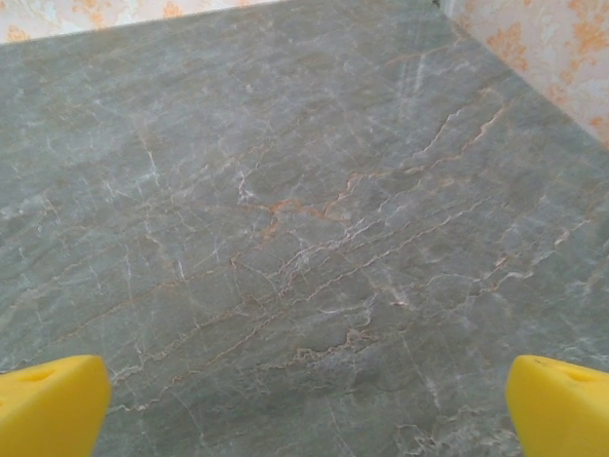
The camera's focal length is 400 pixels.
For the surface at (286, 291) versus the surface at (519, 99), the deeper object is the surface at (519, 99).
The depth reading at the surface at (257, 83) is 29.9 cm.
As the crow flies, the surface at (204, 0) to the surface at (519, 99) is 30.6 cm.
